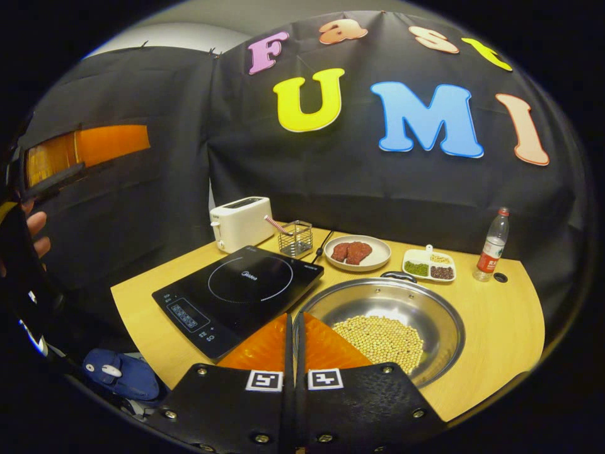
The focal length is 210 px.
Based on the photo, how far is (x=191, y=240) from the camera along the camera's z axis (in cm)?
111.1

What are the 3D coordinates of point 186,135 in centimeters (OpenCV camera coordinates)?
(-64.8, -60.0, 90.8)

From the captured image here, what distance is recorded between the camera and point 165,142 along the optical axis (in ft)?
3.183

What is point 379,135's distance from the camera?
58.3cm

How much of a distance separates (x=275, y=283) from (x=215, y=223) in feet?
1.039

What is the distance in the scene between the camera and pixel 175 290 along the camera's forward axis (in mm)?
336

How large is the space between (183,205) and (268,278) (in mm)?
908

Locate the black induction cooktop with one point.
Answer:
(240,291)

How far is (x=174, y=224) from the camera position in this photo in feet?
3.574

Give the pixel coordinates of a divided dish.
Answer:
[429,264]

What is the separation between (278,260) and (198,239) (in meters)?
0.829

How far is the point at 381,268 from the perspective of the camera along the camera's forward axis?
0.526 m

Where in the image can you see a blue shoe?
(120, 373)

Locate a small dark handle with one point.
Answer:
[397, 275]

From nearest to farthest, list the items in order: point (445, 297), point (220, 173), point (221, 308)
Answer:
point (221, 308)
point (445, 297)
point (220, 173)

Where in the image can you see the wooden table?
(495,328)

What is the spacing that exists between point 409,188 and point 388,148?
0.162m

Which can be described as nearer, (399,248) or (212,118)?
(399,248)

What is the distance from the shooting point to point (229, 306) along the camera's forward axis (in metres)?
0.315

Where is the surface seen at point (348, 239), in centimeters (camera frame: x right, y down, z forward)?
(15.2, 4.6, 66.1)

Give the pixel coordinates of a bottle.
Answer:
(492,244)

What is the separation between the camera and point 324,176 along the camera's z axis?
0.734m

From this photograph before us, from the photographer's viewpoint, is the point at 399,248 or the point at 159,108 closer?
the point at 399,248
